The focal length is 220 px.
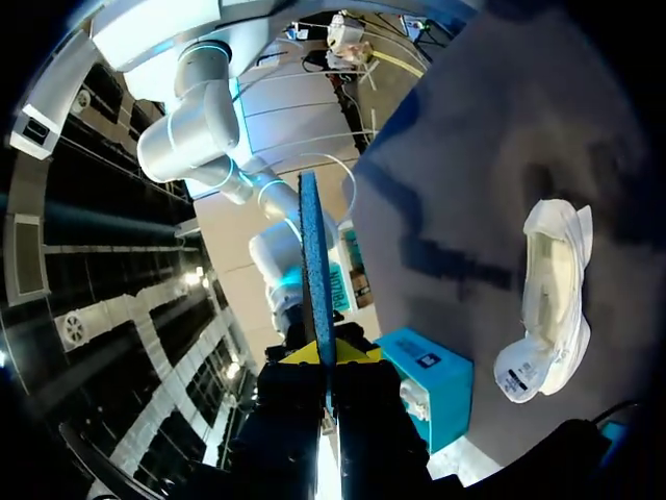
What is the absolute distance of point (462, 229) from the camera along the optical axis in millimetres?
381

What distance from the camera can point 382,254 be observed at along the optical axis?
810 mm

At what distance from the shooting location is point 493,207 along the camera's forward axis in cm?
28.9

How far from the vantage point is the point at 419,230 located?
533 millimetres

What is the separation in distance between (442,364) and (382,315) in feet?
1.693

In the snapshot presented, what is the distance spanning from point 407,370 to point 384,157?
589mm

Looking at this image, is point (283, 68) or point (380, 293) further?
point (283, 68)

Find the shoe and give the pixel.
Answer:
(553, 296)

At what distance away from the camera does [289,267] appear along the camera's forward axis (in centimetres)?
40.5

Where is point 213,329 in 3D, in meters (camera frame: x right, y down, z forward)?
(-4.383, 2.775, 7.073)

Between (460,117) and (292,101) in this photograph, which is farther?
(292,101)

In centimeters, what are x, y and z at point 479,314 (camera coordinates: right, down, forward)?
(31.2, 12.4, 37.6)

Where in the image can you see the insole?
(315,270)

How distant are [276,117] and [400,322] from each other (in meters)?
2.290

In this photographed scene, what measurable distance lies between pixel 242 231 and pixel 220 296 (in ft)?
21.122

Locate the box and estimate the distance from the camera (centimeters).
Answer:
[446, 391], 38.7 centimeters

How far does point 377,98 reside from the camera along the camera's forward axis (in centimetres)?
163.4

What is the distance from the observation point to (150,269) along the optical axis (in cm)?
465.1

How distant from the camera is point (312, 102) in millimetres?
2075

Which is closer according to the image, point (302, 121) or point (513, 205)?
point (513, 205)
